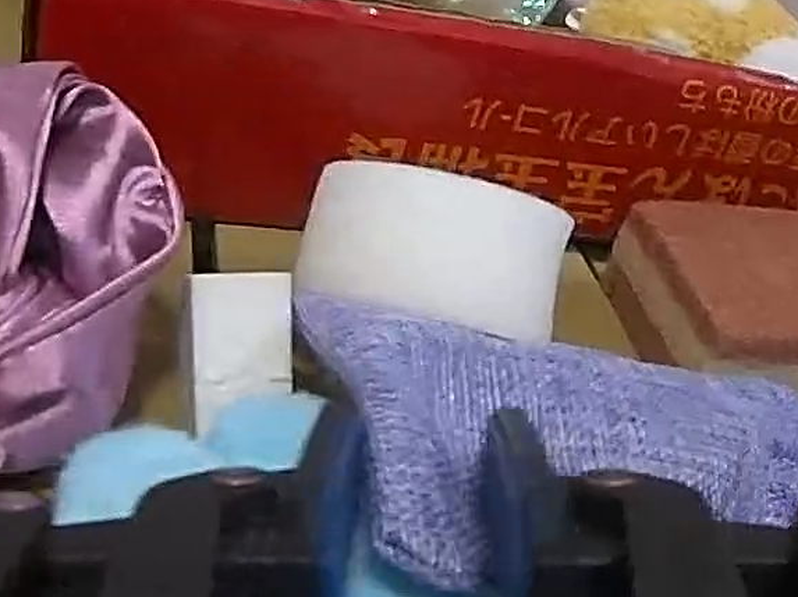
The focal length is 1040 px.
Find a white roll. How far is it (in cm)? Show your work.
Position in the image: (404, 240)
Edge pixels: (309, 216), (558, 274)
Size in the image = √((558 − 309)² + (274 − 216)²) = 256 px
Real size ≈ 5.6 cm
Distance from the camera = focal length × real size / size in the image = 1040 × 5.6 / 256 = 22.8 cm
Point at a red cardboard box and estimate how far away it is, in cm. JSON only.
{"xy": [249, 84], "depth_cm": 26.4}
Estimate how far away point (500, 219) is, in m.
0.221
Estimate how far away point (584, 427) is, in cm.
16.8
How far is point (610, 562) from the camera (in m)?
0.095
